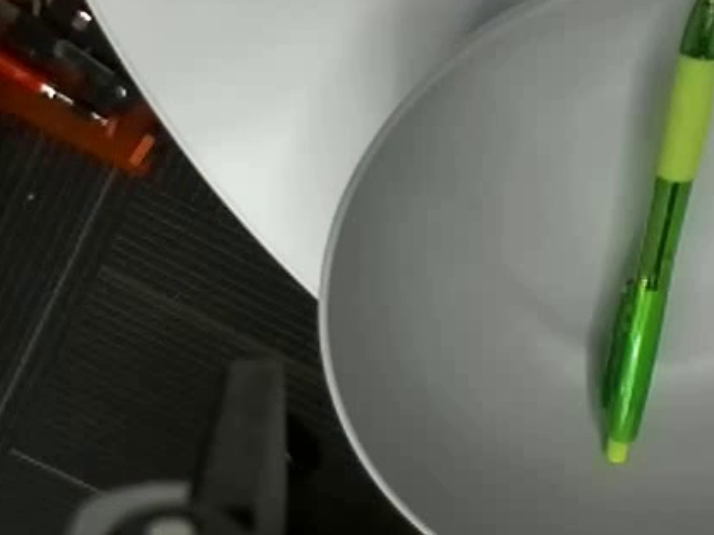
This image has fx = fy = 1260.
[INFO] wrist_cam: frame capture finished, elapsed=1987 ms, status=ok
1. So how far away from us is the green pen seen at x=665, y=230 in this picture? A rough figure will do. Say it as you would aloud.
thirty-two centimetres
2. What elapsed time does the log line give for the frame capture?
The log gives an elapsed time of 1987 ms.
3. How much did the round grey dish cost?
I can't tell that from a photo.
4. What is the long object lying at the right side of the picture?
It is a green pen with a lighter yellow-green grip.
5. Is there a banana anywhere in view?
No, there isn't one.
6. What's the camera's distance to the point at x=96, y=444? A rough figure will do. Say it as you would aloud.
one hundred thirty-four centimetres
